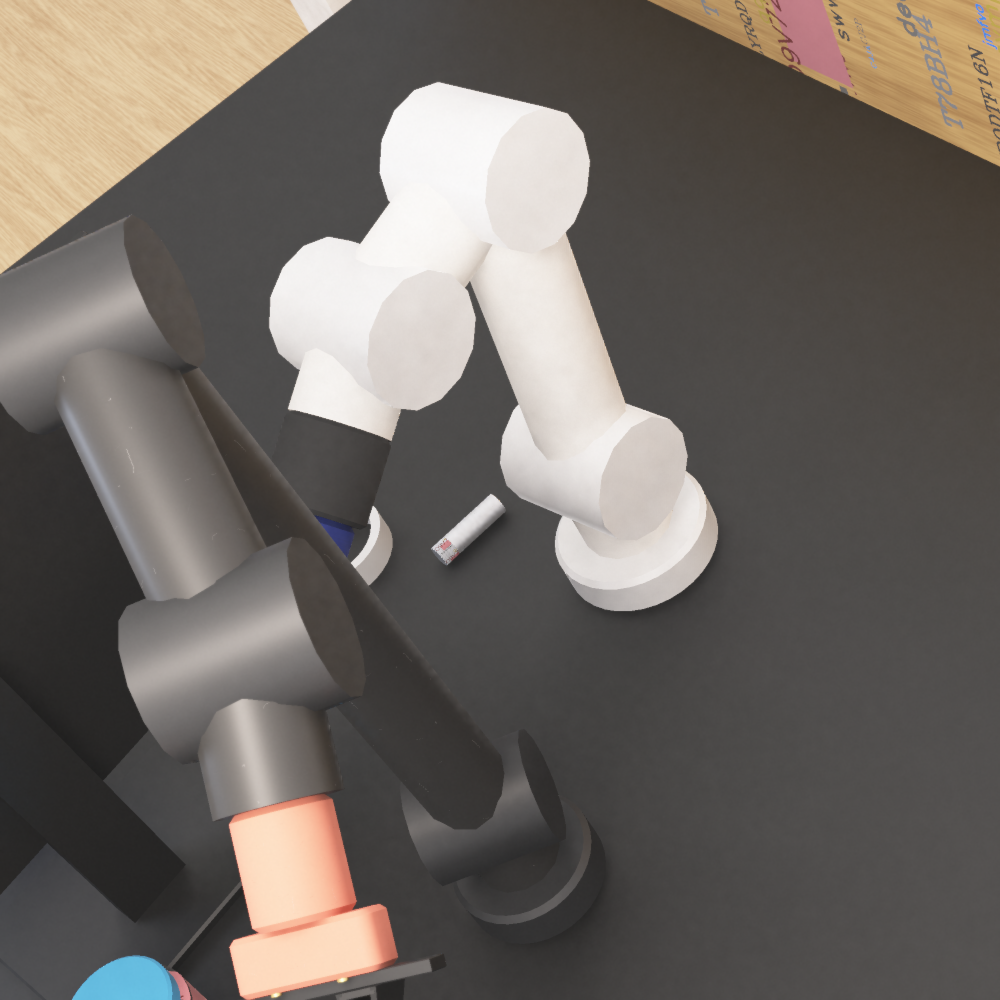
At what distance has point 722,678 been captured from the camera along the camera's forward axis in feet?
4.602

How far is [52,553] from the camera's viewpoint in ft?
4.399

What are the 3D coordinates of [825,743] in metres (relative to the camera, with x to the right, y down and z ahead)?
(0.217, 0.162, 1.334)

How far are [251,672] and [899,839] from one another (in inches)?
22.21

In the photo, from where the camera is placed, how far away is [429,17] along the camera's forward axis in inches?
83.43

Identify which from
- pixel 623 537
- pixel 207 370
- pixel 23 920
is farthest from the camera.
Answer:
pixel 207 370

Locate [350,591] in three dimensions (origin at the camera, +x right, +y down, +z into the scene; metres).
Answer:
(-0.082, 0.050, 1.093)

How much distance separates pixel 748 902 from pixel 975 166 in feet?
2.225

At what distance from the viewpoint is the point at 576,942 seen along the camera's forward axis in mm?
1311

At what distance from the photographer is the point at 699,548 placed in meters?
1.458

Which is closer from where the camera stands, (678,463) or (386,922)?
(386,922)

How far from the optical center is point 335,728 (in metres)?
1.519

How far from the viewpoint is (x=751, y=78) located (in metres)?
1.830

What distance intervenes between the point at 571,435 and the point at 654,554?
0.427 ft

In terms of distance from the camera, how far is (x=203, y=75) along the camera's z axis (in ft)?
11.522

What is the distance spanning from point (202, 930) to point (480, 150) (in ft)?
1.963

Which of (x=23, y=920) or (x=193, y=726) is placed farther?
(x=23, y=920)
